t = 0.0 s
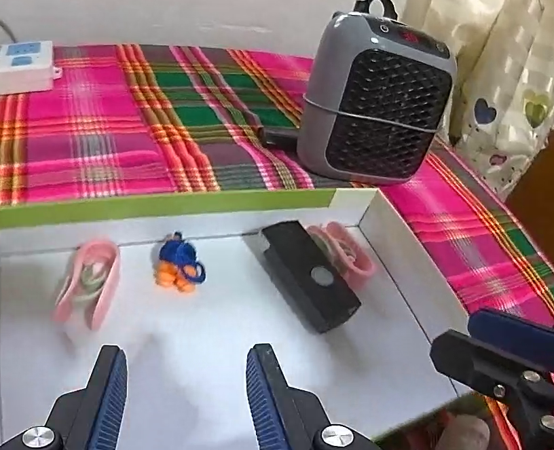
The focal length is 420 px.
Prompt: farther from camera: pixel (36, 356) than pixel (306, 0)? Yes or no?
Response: no

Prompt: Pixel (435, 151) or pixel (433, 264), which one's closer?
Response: pixel (433, 264)

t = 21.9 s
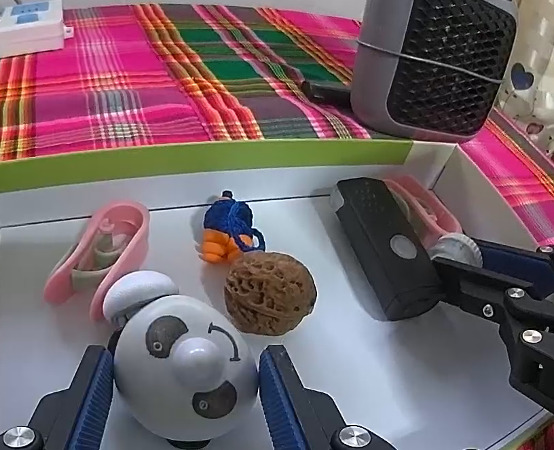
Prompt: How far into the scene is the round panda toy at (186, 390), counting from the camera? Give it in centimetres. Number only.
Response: 10.5

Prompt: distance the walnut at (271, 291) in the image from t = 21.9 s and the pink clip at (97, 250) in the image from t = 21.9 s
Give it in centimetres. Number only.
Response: 6.2

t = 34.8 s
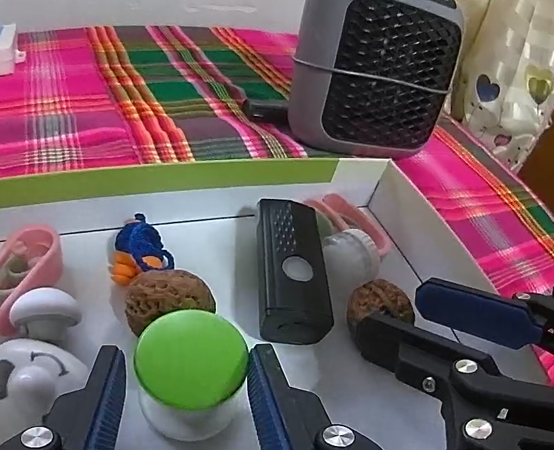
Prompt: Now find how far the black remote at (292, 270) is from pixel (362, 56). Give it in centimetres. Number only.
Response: 14.6

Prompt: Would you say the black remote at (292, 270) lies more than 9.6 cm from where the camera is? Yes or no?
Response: yes

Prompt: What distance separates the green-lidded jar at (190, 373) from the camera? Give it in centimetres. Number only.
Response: 10.6

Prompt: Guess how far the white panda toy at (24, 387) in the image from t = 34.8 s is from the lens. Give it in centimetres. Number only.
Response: 10.0

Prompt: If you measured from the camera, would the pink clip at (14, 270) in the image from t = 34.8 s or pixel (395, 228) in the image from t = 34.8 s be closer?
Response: pink clip at (14, 270) in the image from t = 34.8 s

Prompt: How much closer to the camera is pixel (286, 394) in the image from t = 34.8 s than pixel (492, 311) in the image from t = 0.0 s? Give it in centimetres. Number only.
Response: 8.7

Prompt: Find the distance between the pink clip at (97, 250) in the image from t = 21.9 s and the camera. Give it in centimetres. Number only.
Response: 13.7

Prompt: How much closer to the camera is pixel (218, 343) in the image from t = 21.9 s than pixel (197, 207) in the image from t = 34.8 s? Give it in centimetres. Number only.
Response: 7.8

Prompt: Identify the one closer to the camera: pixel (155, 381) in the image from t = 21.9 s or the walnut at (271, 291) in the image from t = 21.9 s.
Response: pixel (155, 381) in the image from t = 21.9 s

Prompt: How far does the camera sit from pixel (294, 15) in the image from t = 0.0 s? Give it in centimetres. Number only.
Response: 58.2

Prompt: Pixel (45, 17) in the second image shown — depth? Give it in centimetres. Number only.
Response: 26.8

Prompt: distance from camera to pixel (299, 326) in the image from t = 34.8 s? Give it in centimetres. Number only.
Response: 15.2

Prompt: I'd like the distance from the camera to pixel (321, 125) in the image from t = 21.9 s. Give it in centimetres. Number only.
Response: 26.3

